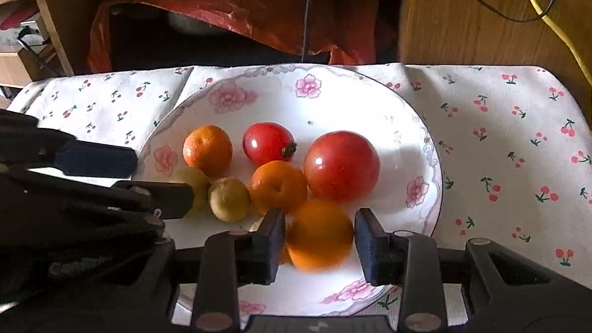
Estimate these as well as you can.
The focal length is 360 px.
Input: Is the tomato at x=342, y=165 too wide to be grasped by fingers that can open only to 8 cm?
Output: nope
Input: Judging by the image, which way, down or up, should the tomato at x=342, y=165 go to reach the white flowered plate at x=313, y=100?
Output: up
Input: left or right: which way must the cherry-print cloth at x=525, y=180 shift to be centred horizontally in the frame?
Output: left
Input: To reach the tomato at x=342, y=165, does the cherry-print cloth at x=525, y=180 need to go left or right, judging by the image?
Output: left
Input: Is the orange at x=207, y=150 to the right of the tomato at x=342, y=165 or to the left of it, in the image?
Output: left
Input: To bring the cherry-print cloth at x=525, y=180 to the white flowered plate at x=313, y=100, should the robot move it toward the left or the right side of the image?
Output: left
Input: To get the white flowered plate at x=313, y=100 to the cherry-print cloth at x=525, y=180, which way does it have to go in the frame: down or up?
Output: down
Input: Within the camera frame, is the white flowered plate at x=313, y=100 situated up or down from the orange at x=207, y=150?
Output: up
